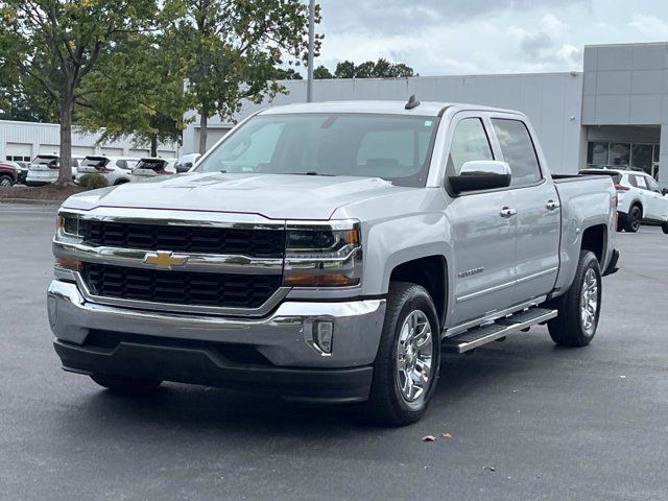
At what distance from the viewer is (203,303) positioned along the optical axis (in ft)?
18.7

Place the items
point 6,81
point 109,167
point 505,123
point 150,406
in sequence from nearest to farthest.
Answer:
point 150,406, point 505,123, point 6,81, point 109,167

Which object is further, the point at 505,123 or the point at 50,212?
the point at 50,212

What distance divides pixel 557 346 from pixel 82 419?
15.2 feet

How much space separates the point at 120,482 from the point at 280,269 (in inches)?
52.4

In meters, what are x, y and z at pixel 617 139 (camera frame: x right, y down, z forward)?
(12.52, -4.91, 47.84)

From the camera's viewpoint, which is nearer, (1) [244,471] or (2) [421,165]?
(1) [244,471]

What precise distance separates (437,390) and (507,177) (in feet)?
5.06

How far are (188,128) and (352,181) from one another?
52774 millimetres

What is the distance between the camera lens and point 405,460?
5.57m

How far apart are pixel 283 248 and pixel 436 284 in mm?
1508

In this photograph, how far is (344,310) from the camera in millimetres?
5629

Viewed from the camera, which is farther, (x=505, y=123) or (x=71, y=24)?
(x=71, y=24)

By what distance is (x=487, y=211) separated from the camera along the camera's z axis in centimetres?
728

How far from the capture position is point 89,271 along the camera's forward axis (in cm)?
609

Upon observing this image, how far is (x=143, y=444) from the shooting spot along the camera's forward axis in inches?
228

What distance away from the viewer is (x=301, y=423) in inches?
249

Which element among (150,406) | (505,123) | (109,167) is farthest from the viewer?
(109,167)

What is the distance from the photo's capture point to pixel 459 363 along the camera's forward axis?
854cm

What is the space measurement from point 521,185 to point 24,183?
4839 centimetres

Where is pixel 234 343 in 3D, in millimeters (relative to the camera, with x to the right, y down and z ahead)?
(-518, 485, 5625)

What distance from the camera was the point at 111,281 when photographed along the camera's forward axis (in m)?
5.99

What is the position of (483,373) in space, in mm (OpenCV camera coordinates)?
(1128, 924, 8156)
